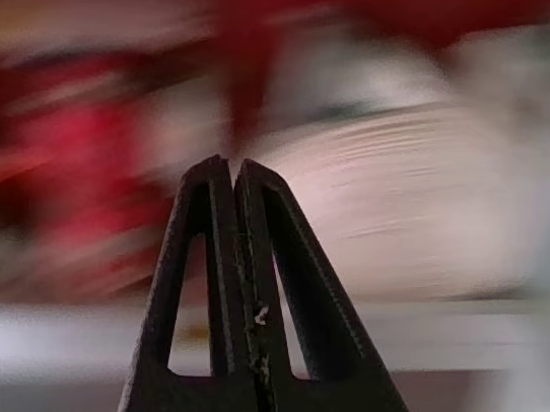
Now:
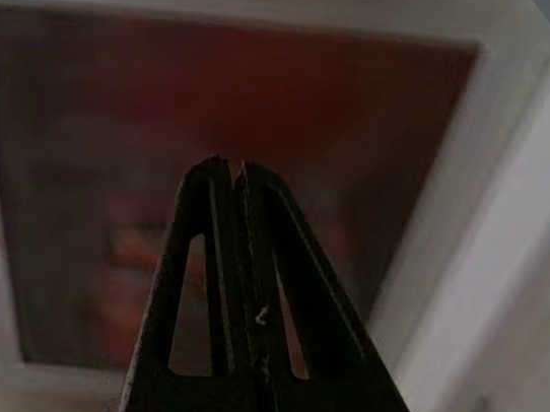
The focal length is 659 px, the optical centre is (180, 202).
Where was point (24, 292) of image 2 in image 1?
out of view
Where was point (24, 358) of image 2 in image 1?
out of view
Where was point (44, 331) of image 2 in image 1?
out of view
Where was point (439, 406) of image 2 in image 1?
out of view
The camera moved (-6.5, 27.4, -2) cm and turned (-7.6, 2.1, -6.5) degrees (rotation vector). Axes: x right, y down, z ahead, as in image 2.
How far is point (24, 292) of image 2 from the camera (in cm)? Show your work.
In image 1: out of view, so can't triangulate
Estimated depth ≈ 100.8 cm
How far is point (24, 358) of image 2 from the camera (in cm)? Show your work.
In image 1: out of view, so can't triangulate
Estimated depth ≈ 112.2 cm
